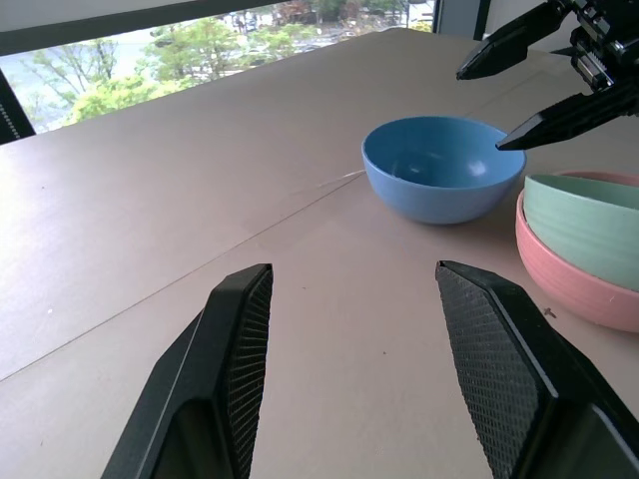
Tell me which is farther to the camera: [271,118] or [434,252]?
[271,118]

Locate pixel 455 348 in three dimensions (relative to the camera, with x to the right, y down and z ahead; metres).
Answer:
(0.032, 0.025, 0.092)

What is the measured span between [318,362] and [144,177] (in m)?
0.302

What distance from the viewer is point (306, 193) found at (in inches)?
15.21

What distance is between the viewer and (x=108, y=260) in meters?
0.327

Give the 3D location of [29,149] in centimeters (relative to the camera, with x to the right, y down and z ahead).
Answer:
(-36.8, -11.6, 49.5)

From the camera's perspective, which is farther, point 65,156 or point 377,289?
point 65,156

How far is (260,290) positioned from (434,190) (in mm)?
238

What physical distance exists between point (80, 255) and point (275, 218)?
169mm

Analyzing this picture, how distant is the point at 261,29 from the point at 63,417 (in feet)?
3.526

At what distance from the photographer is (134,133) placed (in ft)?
1.683

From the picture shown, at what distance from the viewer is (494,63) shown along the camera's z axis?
0.942ft

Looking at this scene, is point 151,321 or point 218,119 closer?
point 151,321

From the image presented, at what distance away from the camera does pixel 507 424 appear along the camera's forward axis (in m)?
0.066

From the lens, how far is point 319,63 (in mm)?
694

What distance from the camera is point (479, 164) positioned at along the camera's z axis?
0.365 m

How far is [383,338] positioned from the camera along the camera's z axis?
0.253m
